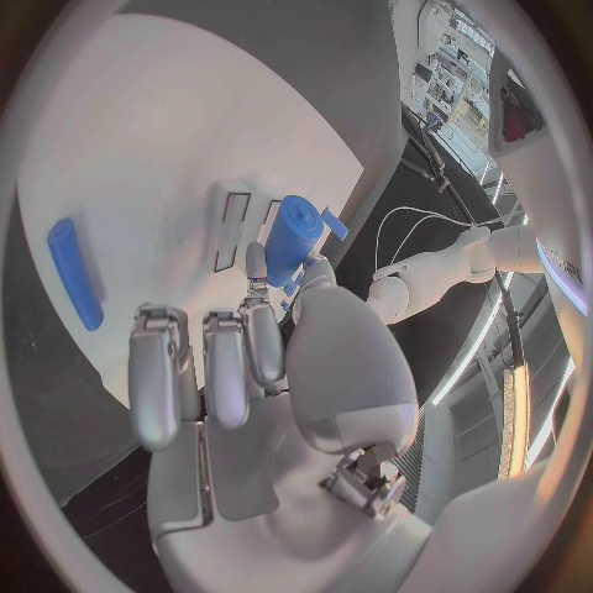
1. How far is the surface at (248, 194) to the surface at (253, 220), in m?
approx 0.020 m
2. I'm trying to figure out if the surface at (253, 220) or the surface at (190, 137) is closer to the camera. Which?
The surface at (190, 137) is in front.
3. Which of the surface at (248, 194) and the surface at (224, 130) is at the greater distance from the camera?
The surface at (248, 194).
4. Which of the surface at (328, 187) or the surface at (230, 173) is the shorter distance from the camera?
The surface at (230, 173) is closest.
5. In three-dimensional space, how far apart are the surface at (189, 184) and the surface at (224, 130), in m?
Around 0.032 m.
